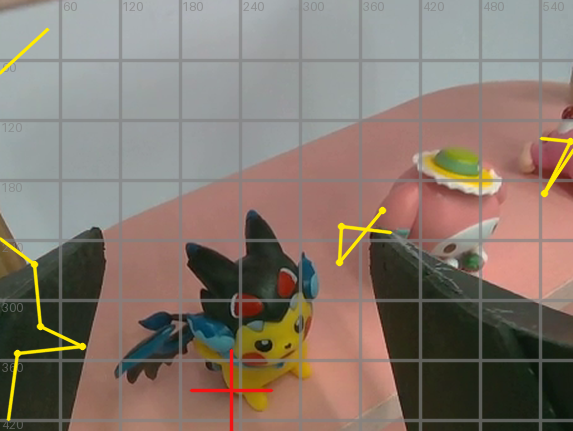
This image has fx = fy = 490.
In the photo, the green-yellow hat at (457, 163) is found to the right of the gripper.
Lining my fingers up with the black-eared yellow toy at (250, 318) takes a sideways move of 0.4 cm to the right.
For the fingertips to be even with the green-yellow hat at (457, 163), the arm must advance 3.9 cm.
